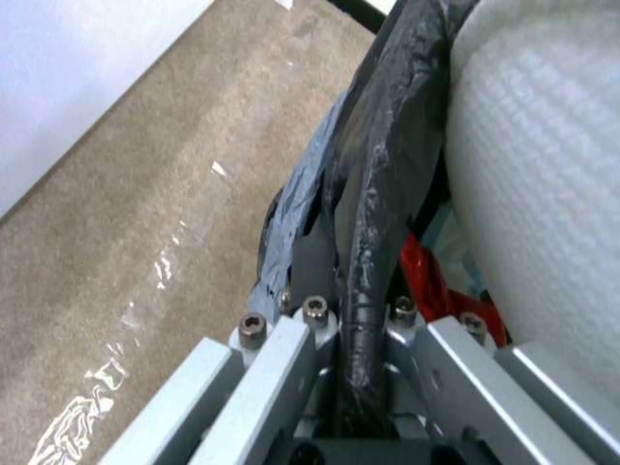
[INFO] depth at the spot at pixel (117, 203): 516 mm
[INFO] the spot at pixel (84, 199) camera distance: 501 mm
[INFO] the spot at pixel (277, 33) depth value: 789 mm
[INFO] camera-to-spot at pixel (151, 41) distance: 587 mm
